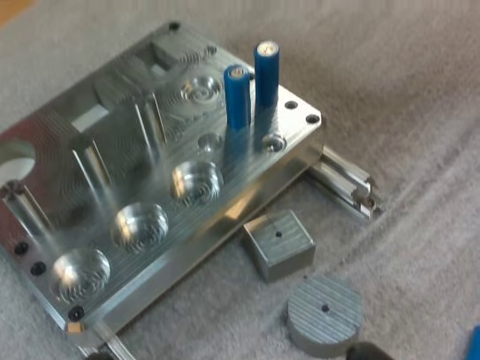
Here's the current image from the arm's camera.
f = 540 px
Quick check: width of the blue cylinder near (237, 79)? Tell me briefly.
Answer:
1.7 cm wide.
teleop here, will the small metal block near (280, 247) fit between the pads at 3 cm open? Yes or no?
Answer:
no
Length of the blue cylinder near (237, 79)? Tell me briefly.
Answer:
Estimated 4.9 cm.
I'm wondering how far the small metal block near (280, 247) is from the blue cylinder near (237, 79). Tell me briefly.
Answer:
12.2 cm or so.
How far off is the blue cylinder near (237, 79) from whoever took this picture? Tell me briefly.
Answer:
Estimated at 37.5 cm.
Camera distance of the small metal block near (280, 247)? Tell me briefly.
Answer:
That's 38.6 cm.
